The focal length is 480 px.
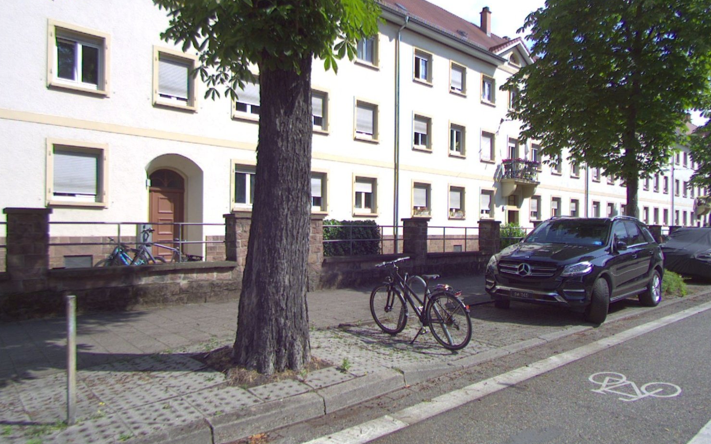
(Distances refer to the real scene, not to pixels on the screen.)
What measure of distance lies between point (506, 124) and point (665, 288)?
719 inches

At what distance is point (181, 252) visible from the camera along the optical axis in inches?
338

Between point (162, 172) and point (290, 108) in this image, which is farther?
point (162, 172)

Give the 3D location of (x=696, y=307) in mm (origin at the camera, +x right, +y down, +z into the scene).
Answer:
(6787, 1631, 9840)

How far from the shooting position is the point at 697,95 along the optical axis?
39.3 feet

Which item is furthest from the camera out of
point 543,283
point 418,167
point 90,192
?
point 418,167

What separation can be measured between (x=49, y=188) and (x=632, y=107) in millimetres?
15004

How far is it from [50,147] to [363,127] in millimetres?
11535

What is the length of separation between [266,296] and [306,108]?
17.4ft

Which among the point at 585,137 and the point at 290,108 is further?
the point at 585,137

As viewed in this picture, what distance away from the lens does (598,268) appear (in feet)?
27.7

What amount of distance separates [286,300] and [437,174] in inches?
612

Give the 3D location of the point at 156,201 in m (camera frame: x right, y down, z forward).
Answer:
(-6.23, -0.62, 14.58)

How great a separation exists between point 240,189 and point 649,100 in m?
13.6

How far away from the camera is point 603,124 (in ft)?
41.5

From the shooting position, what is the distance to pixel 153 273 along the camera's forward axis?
796cm

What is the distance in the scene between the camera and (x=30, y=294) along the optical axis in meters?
6.71

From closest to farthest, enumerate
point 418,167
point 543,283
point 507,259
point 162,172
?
1. point 543,283
2. point 507,259
3. point 162,172
4. point 418,167

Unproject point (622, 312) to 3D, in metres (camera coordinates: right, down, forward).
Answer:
(4.78, 1.57, 8.80)

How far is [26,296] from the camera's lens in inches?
263

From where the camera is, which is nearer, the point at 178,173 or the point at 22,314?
the point at 22,314

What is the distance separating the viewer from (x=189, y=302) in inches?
326

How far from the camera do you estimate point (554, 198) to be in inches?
1218
